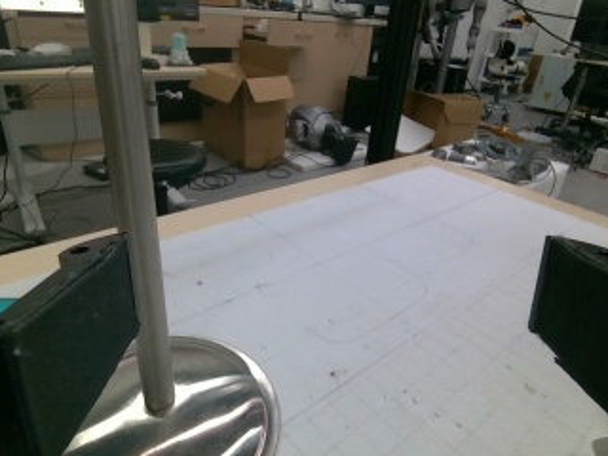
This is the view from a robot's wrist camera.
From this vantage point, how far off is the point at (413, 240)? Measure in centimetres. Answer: 50.1 centimetres
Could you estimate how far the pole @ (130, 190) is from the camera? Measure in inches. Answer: 7.2 inches
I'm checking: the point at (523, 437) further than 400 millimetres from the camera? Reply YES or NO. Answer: NO
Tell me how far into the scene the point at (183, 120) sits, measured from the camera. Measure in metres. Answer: 2.553 metres
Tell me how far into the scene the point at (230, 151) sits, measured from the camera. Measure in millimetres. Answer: 2417 millimetres
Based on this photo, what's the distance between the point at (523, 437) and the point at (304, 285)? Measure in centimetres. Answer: 20.9 centimetres
